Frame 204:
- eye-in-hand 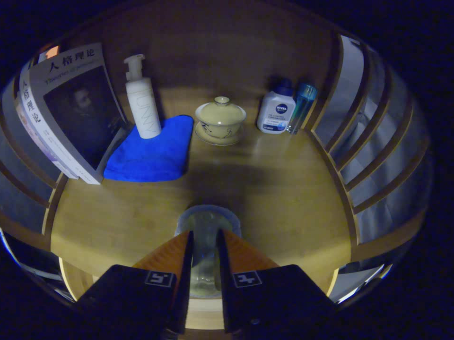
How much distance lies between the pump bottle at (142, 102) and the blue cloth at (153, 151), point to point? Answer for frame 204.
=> 0.103m
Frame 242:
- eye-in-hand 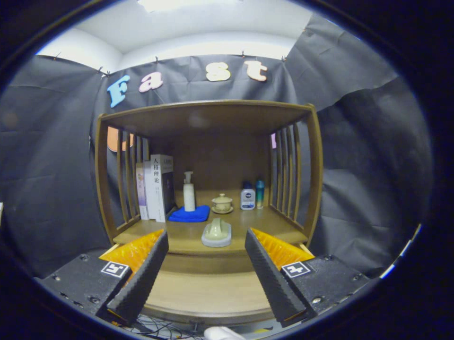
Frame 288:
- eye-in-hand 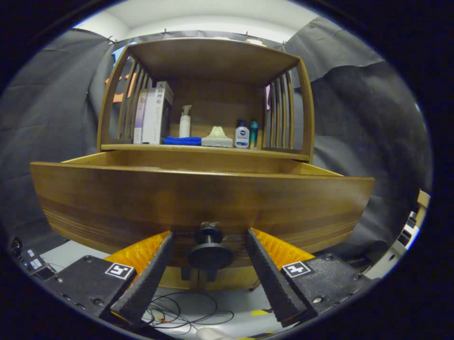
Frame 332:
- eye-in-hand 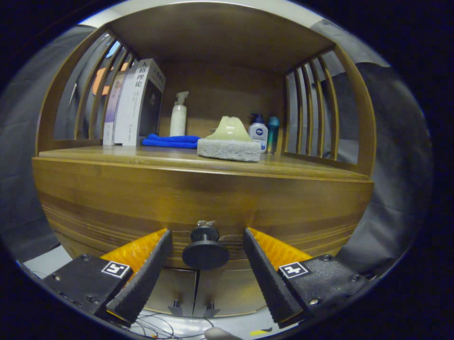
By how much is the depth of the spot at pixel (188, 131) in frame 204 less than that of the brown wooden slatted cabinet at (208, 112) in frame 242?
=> 0.112m
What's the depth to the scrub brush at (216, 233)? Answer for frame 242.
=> 0.336m
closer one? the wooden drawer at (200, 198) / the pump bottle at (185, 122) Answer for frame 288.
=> the wooden drawer
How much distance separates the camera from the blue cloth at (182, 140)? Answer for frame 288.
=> 0.506m
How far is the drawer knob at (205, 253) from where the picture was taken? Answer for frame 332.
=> 0.105m
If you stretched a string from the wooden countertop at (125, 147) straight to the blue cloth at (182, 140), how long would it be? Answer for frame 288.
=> 0.238m
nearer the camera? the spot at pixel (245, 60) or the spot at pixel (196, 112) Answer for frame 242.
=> the spot at pixel (196, 112)
